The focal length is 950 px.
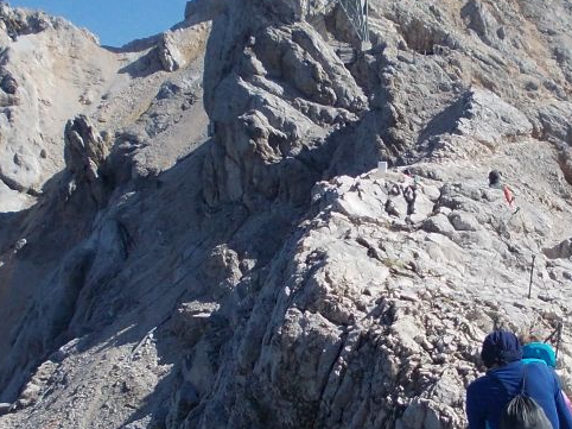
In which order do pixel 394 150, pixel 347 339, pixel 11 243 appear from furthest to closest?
pixel 11 243, pixel 394 150, pixel 347 339

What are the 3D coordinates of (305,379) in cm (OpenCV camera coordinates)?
(31, 258, 1474)

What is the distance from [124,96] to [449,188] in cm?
5543

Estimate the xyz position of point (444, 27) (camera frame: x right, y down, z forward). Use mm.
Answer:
(6530, -7598, 39270)

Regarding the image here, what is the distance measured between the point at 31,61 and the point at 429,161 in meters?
57.5

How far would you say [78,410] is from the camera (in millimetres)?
34200

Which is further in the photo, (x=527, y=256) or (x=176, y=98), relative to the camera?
(x=176, y=98)

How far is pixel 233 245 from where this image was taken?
120ft

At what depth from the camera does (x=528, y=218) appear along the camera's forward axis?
20.1 metres

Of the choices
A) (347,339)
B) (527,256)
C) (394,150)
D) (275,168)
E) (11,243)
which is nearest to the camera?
(347,339)

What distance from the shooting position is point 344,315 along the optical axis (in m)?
14.7

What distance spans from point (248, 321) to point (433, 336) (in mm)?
5127

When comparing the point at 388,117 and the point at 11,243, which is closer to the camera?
the point at 388,117

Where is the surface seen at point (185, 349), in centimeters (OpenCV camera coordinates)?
(-342, 468, 3294)

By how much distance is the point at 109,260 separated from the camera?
4379cm

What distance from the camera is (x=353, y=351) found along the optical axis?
46.2 ft

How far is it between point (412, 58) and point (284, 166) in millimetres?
7087

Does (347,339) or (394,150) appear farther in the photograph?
(394,150)

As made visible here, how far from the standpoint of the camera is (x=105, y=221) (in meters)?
47.0

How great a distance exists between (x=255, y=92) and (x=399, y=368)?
90.3 ft

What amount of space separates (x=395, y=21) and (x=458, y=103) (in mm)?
15261

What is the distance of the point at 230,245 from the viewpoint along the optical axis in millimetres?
36603

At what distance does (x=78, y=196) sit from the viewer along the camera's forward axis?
5407 centimetres
